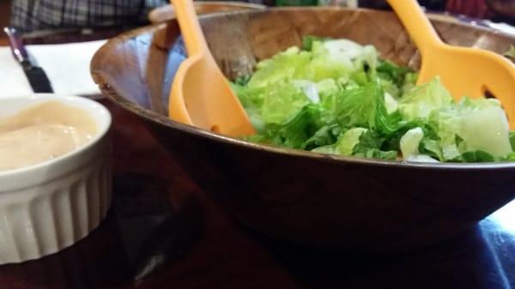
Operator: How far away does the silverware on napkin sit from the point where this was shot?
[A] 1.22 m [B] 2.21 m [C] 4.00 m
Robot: A
